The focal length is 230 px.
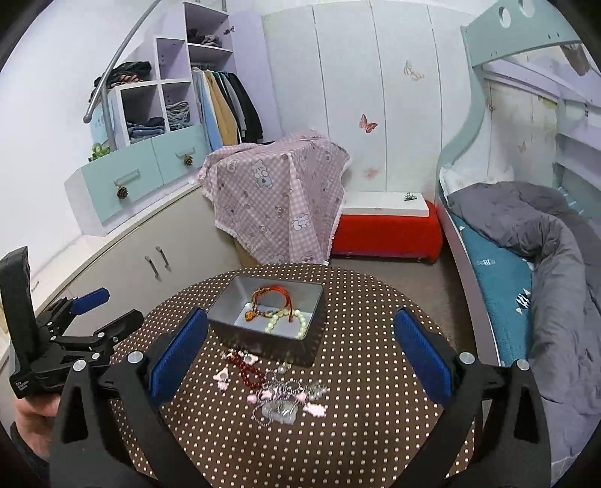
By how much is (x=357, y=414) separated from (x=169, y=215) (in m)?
0.967

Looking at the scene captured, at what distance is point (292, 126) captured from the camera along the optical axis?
1508 mm

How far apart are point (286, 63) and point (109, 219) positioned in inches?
56.69

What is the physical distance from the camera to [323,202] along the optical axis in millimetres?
1276

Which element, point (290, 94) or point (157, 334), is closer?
point (157, 334)

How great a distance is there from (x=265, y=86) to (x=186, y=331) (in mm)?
1681

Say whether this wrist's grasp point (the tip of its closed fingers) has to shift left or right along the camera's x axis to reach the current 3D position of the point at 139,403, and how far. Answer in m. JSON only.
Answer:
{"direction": "left", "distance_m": 0.047}

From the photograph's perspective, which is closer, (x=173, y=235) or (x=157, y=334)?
(x=157, y=334)

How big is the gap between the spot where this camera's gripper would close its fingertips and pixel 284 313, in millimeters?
231

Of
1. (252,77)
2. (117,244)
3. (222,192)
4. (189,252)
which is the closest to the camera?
(117,244)

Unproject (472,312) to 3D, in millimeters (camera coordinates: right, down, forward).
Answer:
(687, 267, 705)

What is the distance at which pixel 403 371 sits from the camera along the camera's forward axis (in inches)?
9.37

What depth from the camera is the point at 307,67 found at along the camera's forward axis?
1.233m

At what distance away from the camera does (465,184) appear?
116.9 centimetres

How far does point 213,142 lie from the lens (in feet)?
3.726

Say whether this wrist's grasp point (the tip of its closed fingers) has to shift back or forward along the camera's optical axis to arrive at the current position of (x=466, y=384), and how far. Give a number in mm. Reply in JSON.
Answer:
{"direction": "back", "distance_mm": 80}

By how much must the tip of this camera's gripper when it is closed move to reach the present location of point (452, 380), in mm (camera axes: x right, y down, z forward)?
(50, 9, -74)

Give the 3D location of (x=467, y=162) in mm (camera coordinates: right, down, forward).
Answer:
(1141, -563, 1206)

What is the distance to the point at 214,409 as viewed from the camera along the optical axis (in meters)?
0.224

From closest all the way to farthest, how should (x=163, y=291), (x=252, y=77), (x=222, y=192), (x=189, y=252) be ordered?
(x=163, y=291) < (x=189, y=252) < (x=222, y=192) < (x=252, y=77)

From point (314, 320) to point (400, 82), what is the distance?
154.6 centimetres

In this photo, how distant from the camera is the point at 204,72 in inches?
37.92

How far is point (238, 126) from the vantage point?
127.7cm

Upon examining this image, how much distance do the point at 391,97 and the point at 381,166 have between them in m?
0.499

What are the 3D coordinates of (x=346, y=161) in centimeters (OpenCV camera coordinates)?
(30.6, -54.5, 142.6)

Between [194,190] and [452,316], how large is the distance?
4.827 ft

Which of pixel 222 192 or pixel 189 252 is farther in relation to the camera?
pixel 222 192
